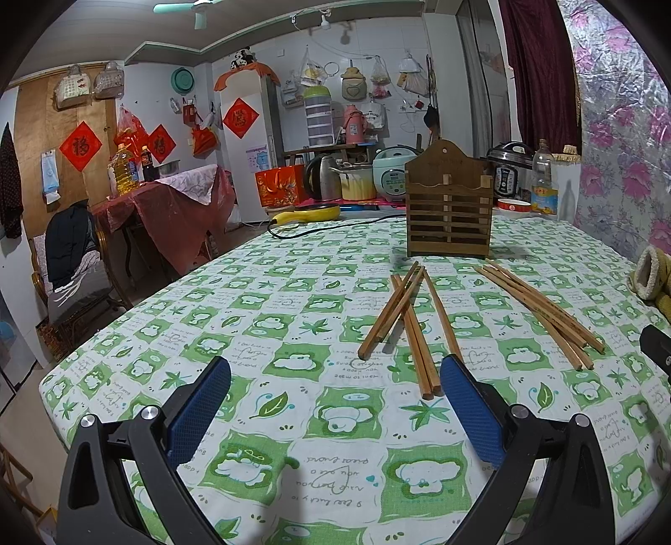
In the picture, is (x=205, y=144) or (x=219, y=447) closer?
(x=219, y=447)

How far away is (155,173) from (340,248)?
1.527 meters

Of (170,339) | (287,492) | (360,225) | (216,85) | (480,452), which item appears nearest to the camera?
(480,452)

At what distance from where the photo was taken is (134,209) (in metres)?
1.046

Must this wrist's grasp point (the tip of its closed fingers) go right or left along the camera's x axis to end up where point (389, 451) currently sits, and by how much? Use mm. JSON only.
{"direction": "right", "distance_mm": 28}

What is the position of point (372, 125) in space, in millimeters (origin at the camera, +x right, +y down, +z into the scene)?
(332, -1498, 2073)

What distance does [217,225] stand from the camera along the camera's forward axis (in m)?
1.878

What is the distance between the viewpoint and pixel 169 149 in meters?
2.035

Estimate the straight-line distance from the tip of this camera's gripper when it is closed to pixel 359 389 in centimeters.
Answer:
5.0

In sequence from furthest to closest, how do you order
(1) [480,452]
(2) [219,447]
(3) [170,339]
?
(3) [170,339], (2) [219,447], (1) [480,452]

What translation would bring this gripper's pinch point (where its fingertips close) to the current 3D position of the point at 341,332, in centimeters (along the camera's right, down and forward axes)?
(0.5, 0.7, 9.8)

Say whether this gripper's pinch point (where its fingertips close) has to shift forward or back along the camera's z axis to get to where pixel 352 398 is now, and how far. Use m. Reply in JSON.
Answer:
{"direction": "forward", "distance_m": 0.025}

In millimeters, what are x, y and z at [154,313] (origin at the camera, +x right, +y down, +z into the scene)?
(-240, 36, 277)

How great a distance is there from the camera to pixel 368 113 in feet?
6.627

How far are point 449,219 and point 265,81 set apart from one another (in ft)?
8.572

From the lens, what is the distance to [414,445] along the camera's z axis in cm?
11.7

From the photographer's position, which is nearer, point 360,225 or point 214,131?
point 360,225

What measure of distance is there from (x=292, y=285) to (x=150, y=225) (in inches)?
53.07

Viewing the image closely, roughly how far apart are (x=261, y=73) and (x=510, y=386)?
2821 mm

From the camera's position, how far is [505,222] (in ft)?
1.903

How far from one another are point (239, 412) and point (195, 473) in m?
0.053

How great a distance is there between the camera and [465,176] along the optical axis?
0.381 meters

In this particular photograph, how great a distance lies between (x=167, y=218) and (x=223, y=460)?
160.1 centimetres

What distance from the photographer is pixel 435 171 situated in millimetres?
394

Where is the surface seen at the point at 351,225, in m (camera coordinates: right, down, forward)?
(0.037, -0.154, 0.650)

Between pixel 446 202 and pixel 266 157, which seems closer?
pixel 446 202

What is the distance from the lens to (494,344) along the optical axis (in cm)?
18.8
